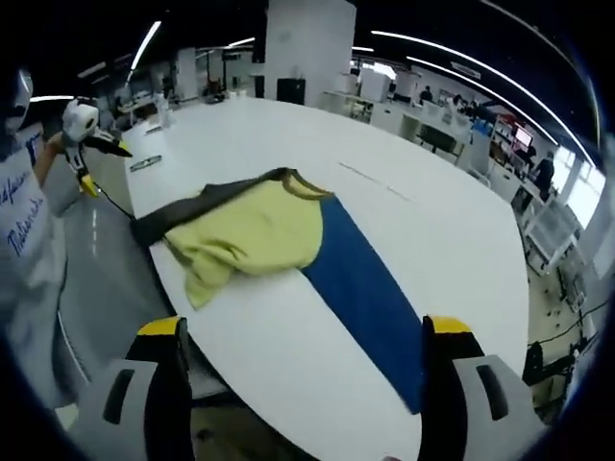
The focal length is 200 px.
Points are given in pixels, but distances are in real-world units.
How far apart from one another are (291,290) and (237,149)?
21.40 inches

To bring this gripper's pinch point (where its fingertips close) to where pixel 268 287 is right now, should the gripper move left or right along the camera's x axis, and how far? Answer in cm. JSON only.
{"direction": "left", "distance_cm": 6.6}

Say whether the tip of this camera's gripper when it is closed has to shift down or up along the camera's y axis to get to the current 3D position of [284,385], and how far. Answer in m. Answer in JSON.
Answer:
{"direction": "down", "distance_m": 0.135}

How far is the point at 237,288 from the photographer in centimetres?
28.9

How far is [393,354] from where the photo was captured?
8.94 inches

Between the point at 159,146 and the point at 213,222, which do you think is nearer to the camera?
the point at 213,222

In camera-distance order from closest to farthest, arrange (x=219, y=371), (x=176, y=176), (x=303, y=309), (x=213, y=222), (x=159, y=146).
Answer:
1. (x=219, y=371)
2. (x=303, y=309)
3. (x=213, y=222)
4. (x=176, y=176)
5. (x=159, y=146)

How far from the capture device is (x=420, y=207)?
0.480 metres

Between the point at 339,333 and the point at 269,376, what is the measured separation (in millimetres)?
111

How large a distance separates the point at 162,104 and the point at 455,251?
1405 millimetres

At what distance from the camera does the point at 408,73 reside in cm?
289.7

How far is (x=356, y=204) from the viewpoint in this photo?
461 millimetres

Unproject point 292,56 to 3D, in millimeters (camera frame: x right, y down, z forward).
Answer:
(-179, -2551, 2152)

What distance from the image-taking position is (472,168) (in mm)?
1455

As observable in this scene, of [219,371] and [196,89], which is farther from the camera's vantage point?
[196,89]

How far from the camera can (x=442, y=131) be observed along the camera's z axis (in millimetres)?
1658

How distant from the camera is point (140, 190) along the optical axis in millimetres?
449

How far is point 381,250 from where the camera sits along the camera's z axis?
1.205ft

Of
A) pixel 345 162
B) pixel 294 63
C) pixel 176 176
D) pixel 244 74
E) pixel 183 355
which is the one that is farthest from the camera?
pixel 244 74

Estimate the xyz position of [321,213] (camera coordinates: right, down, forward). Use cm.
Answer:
(3.4, -3.5, 42.1)

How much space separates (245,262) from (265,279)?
0.049m

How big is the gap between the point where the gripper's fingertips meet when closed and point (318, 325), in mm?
153

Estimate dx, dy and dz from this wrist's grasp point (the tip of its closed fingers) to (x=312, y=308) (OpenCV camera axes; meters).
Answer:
(0.000, 0.057, 0.151)

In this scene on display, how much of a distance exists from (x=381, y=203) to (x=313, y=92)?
2.772 metres

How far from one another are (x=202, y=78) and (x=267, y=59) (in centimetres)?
366.3

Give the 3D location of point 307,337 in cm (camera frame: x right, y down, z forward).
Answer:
(0.3, 14.3, 24.7)
